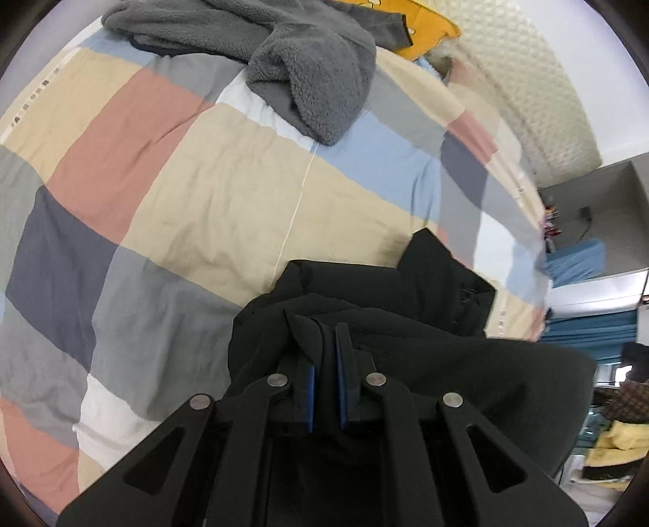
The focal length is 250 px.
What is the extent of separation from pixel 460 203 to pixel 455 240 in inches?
3.83

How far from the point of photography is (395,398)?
0.068 metres

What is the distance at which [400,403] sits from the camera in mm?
65

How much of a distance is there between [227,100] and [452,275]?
0.394 metres

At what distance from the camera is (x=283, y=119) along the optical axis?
1.056ft

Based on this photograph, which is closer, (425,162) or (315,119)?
(315,119)

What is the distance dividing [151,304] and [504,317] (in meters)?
0.755

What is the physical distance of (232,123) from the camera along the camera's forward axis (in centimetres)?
28.7

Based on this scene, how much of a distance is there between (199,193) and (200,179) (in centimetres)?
1.9

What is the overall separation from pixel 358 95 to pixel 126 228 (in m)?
0.399

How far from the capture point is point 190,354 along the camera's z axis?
0.223 meters

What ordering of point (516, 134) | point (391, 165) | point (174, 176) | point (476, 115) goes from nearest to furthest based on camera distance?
point (174, 176), point (391, 165), point (476, 115), point (516, 134)

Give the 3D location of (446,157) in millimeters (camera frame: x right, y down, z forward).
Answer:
(288, -252, 484)

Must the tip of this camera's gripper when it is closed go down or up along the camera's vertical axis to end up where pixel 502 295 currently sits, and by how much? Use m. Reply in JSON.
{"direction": "down", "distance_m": 0.041}

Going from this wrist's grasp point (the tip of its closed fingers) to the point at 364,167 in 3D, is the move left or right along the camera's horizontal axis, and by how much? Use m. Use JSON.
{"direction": "right", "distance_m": 0.068}

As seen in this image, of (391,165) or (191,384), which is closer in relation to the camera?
(191,384)

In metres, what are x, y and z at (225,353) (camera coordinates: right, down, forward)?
(-0.103, 0.092, 0.242)

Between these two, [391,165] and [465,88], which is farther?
[465,88]

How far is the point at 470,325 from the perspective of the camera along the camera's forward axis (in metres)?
0.304

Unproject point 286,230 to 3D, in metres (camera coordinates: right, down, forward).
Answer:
(-0.043, -0.044, 0.300)

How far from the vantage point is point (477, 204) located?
1.695 feet

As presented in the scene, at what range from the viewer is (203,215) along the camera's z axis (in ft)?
0.826

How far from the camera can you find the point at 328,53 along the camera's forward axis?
27.0 cm

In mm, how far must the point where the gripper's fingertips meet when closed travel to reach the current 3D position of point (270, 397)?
63

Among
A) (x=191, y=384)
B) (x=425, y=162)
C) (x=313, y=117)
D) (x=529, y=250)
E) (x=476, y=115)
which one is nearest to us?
(x=191, y=384)

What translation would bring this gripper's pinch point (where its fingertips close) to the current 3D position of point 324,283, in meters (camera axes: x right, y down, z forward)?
(0.003, -0.018, 0.133)

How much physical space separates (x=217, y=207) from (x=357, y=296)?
0.186 metres
